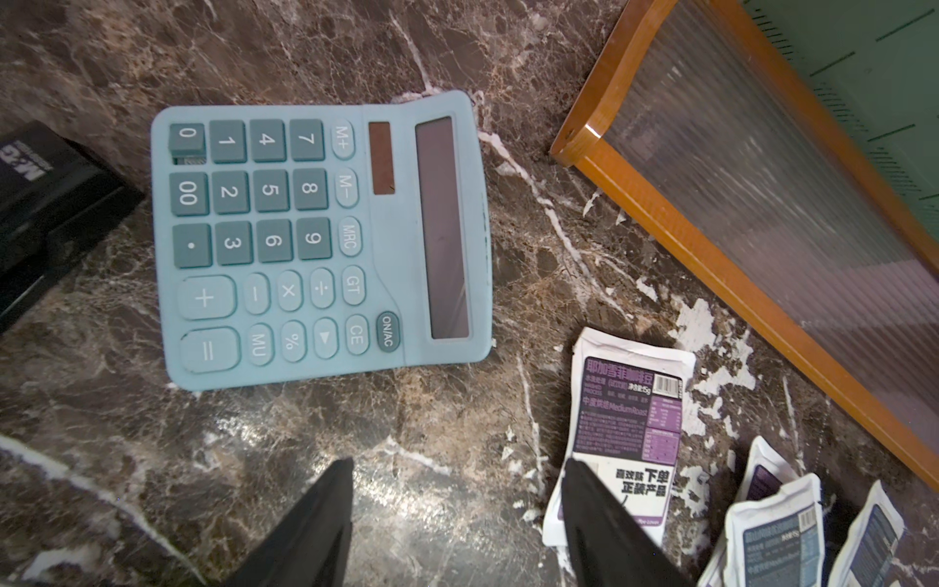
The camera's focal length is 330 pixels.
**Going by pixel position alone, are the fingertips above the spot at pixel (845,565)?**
Yes.

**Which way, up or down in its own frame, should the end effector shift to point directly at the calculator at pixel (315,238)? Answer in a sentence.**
The gripper should go up.

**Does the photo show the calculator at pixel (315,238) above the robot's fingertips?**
Yes.

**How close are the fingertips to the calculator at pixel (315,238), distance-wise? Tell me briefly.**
Something like 4.4 inches.

